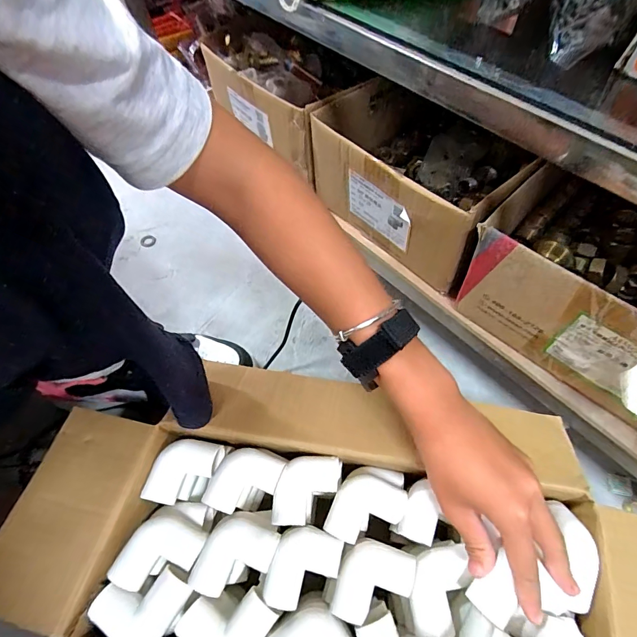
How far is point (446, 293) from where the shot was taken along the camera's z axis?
42.5cm

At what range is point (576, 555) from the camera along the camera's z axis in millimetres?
281

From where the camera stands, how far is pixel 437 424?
0.871 ft

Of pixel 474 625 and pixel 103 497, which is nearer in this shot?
pixel 474 625

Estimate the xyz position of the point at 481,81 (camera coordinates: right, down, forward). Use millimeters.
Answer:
(108, -156, 243)

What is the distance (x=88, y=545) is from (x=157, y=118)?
0.306m

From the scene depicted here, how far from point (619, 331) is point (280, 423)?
11.31 inches

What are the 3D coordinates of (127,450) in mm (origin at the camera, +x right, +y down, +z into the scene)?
(-162, 113, 334)

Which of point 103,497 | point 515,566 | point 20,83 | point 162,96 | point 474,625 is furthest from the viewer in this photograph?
point 103,497

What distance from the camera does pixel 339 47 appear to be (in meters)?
0.311

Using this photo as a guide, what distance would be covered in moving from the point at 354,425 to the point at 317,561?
0.109 meters

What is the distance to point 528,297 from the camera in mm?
328

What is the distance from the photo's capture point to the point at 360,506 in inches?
12.65

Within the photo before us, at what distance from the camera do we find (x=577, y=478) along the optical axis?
0.306 metres

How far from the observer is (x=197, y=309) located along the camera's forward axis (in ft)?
1.894

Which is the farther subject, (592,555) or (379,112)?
(379,112)

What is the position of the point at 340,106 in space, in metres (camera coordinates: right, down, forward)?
(0.029, -0.266, 0.473)

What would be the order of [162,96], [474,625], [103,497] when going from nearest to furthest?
[162,96]
[474,625]
[103,497]

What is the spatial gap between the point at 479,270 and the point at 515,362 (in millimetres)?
109

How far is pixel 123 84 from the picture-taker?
0.174 m

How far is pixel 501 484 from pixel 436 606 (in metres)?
0.114

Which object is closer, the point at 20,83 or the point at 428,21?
the point at 20,83

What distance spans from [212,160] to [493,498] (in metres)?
0.286
